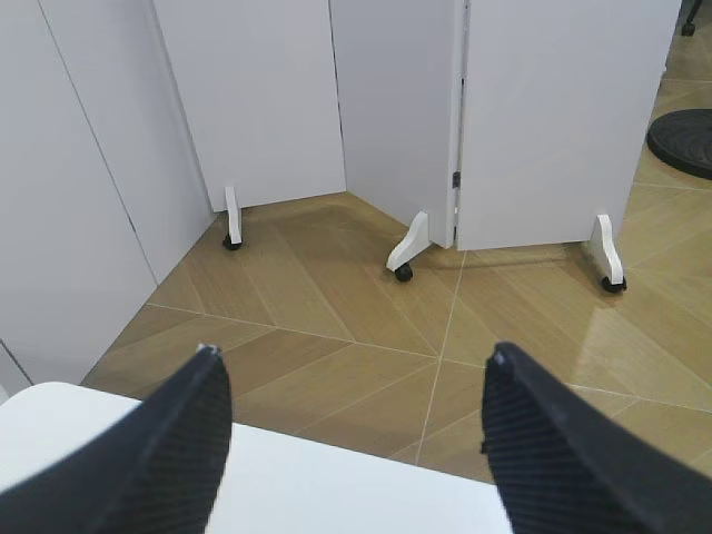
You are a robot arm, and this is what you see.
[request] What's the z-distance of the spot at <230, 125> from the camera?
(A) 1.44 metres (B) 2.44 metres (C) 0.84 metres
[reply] A
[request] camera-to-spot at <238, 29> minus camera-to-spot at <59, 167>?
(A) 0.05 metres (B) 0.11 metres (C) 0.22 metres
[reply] C
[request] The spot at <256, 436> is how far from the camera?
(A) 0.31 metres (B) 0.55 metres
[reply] A
